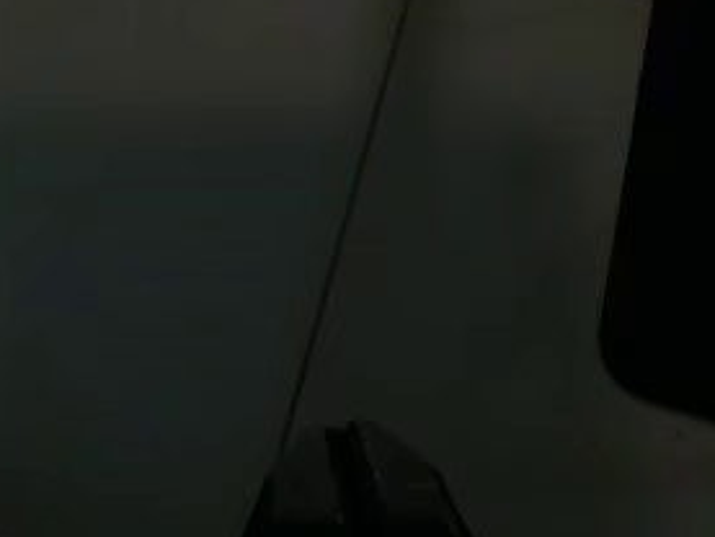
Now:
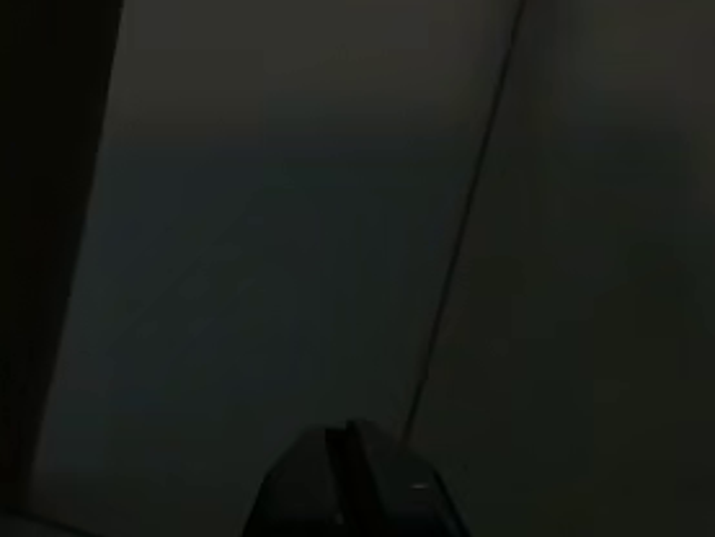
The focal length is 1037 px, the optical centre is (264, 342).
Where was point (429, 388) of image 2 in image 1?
[309, 382]
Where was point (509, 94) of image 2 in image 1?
[393, 90]
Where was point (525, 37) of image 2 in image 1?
[409, 34]
